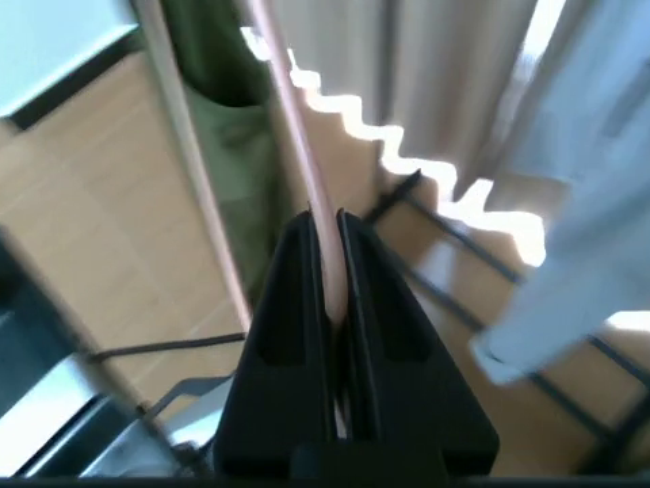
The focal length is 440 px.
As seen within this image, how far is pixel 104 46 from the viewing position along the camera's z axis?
157.1cm

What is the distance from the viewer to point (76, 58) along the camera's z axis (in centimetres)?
154.2

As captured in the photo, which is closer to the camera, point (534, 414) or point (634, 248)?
point (634, 248)

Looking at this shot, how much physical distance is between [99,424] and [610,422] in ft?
3.365

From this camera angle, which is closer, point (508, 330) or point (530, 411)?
point (508, 330)

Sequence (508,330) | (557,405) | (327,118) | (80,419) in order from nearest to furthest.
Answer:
1. (80,419)
2. (508,330)
3. (557,405)
4. (327,118)

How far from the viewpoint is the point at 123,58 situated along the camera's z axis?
5.366 feet

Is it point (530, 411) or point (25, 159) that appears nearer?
point (530, 411)

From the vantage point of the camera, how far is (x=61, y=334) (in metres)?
0.388

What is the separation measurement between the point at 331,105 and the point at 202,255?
606mm

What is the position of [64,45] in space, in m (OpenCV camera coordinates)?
(-0.919, -0.701, 1.485)

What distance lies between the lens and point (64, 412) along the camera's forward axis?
35.8cm

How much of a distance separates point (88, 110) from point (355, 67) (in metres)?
1.065

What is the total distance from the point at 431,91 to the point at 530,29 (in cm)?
37.6

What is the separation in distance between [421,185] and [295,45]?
528 mm

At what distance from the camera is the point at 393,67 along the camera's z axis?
1062 mm

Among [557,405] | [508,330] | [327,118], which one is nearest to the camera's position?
[508,330]

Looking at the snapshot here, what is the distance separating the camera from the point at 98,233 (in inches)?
53.29

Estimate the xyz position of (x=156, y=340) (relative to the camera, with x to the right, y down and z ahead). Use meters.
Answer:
(-0.467, 0.269, 1.192)

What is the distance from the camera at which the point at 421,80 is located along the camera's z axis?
3.339ft

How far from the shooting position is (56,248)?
1357mm

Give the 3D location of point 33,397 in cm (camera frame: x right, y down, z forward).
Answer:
(-25.5, 13.5, 36.7)

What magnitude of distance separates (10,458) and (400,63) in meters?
1.018
